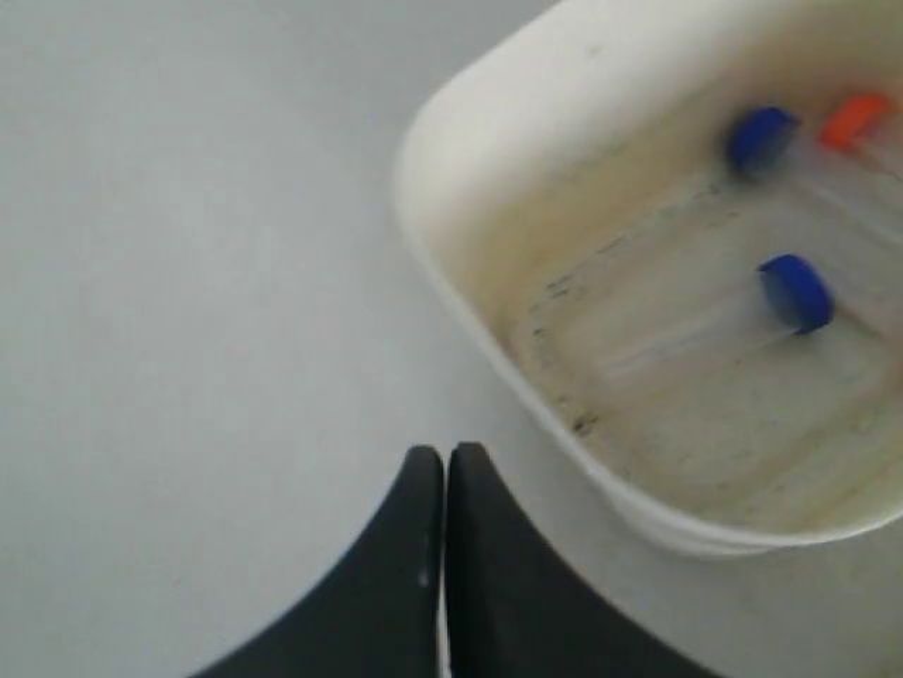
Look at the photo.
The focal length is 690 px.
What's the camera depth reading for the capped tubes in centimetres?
approximately 31 cm

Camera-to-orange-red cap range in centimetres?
approximately 34 cm

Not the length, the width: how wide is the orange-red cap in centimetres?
approximately 2 cm

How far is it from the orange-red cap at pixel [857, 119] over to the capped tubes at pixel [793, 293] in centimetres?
approximately 10 cm

